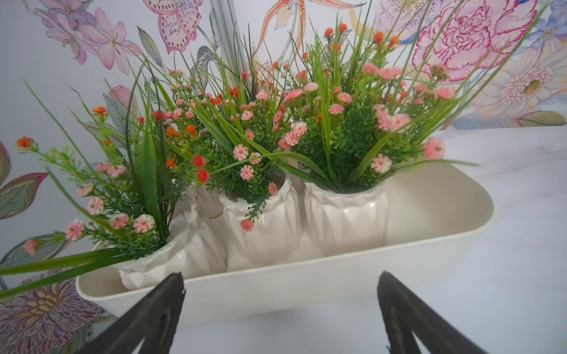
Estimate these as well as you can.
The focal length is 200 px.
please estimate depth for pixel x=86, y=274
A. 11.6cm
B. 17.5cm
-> B
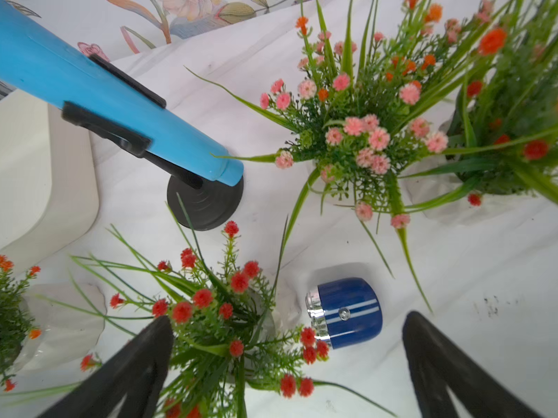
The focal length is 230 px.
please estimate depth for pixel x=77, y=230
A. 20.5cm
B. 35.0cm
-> B
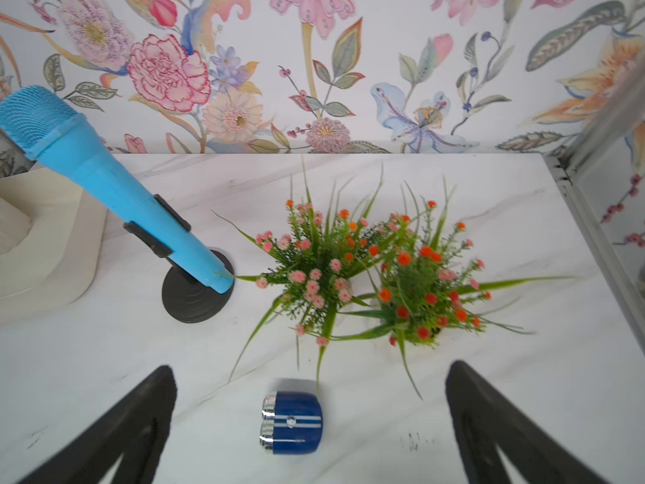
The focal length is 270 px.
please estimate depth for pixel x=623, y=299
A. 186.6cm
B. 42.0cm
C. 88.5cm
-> B
